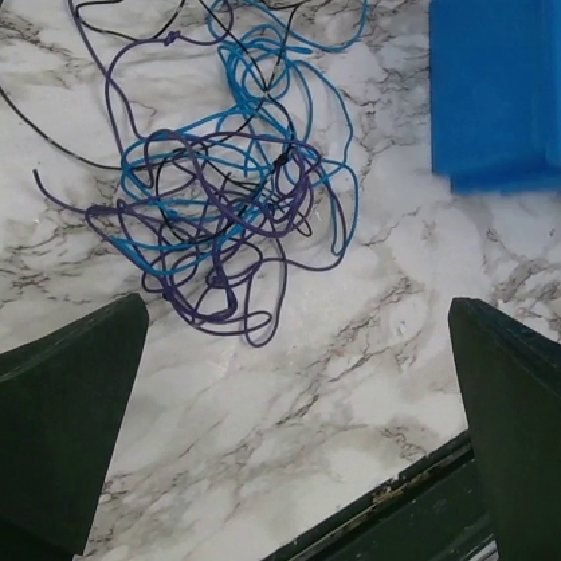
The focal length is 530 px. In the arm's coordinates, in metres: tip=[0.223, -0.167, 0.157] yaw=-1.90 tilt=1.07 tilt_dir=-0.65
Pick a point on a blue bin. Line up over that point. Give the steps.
Blue bin: pixel (553, 40)
Where the gripper would land: (176, 308)
Offset right in the picture ≈ 0.160 m
Offset up in the picture ≈ 0.136 m
Picture right, in the arm's axes = (cos(yaw), sin(yaw)) = (cos(-1.90), sin(-1.90)) = (-0.323, -0.946)
Picture up, in the arm's axes = (-sin(yaw), cos(yaw)) = (0.946, -0.323)
Move = offset right × picture right + offset up × picture up = 0.160 × (-0.323, -0.946) + 0.136 × (0.946, -0.323) = (0.077, -0.195) m
New position = tip + move = (0.223, -0.167) + (0.077, -0.195) = (0.300, -0.362) m
Distance to move = √(0.077² + (-0.195)²) = 0.210 m
Lined up before moving (within 0.02 m)? 0.210 ≥ 0.02, so no
